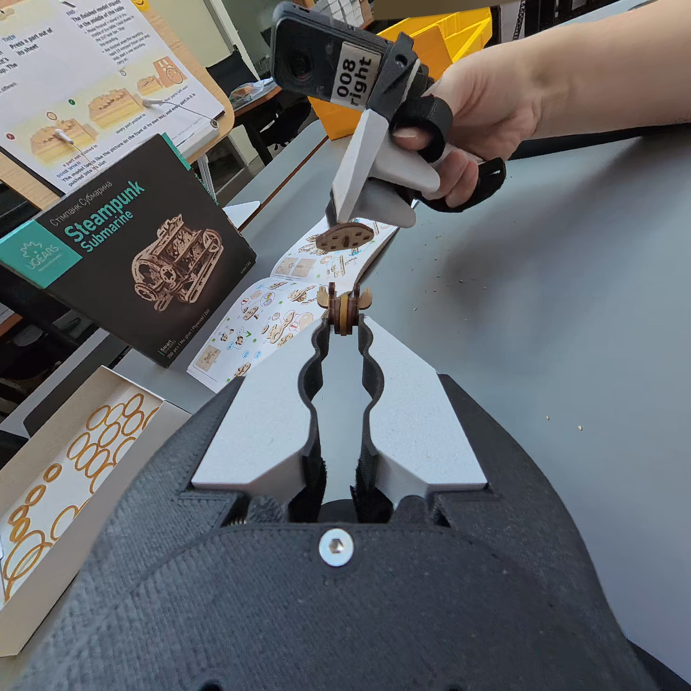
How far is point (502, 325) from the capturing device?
0.20 m

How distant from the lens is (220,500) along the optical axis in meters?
0.06

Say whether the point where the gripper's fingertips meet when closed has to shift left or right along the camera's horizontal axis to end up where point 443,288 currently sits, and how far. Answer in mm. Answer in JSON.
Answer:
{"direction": "right", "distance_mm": 83}

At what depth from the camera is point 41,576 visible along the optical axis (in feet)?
0.66

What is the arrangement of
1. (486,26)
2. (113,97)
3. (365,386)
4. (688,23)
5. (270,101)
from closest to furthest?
(365,386) → (688,23) → (113,97) → (486,26) → (270,101)

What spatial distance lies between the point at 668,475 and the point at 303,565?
168mm

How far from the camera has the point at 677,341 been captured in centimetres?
15.5

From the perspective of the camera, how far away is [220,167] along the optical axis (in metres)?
4.66

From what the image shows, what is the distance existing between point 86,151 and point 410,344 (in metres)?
0.49

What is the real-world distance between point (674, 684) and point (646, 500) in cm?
5.8

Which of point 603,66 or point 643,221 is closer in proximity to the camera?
point 603,66

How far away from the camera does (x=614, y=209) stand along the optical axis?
224mm

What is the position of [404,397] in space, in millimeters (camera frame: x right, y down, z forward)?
(17, 15, 86)

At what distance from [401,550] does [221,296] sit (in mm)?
395

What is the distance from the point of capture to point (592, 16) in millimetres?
466

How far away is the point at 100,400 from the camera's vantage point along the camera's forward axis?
1.151ft

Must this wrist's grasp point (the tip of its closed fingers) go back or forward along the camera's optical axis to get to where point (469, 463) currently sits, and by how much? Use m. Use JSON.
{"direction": "back", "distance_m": 0.085}

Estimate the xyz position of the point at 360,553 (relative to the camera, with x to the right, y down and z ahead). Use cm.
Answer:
(0.3, 3.6, 4.9)

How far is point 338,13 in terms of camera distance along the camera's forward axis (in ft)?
8.02

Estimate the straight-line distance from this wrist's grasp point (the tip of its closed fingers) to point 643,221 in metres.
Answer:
0.23

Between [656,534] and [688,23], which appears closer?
[656,534]

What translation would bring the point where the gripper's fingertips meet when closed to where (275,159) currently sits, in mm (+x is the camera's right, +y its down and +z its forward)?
(-179, -463, 592)

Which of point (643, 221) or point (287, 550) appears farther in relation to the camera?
point (643, 221)

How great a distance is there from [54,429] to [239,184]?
4.63 metres

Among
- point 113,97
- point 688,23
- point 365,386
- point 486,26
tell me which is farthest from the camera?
point 486,26

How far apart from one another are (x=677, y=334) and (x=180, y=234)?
16.81 inches

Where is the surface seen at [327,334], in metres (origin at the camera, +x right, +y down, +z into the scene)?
(-0.008, -0.005, 0.131)
